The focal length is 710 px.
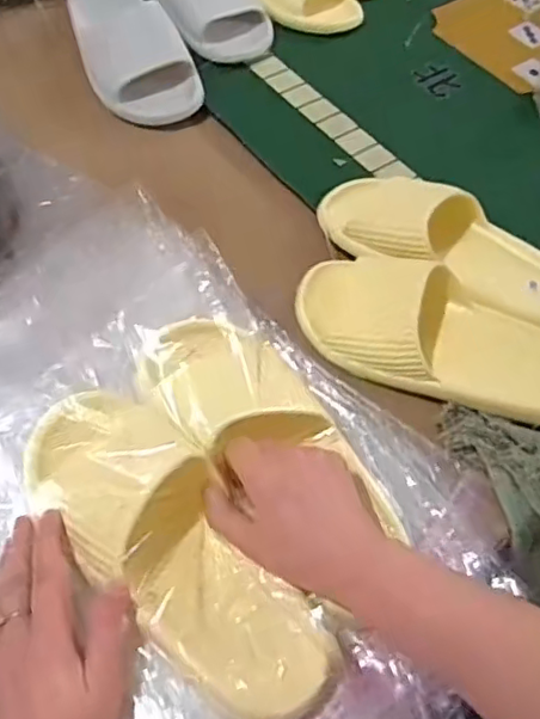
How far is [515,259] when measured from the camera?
0.647m

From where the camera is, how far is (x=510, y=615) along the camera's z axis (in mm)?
432

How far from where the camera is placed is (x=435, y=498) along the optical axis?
53.2cm

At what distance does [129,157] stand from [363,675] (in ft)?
1.775

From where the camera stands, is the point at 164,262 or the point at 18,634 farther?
the point at 164,262

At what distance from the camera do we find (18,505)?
1.663 ft

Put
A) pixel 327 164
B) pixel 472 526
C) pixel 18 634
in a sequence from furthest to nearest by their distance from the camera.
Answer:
pixel 327 164 > pixel 472 526 > pixel 18 634

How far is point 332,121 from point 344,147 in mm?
43

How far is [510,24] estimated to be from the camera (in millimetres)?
900

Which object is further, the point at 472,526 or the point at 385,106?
the point at 385,106

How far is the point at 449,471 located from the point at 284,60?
551 millimetres

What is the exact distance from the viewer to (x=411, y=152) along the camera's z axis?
0.754 m

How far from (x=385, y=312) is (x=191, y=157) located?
0.989ft

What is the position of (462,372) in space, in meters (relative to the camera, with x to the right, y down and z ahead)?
(0.159, 0.010, 0.578)

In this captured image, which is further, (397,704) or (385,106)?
(385,106)

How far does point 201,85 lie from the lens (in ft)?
2.509

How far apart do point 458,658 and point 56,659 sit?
0.775ft

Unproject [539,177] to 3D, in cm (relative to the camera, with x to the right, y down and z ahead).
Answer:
(28.5, -19.3, 73.0)

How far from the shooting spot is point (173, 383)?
1.607ft

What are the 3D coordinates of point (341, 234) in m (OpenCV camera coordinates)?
(0.067, -0.118, 0.660)

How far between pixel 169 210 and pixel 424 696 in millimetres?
492

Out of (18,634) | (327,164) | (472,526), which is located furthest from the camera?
(327,164)

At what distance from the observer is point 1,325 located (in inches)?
21.63
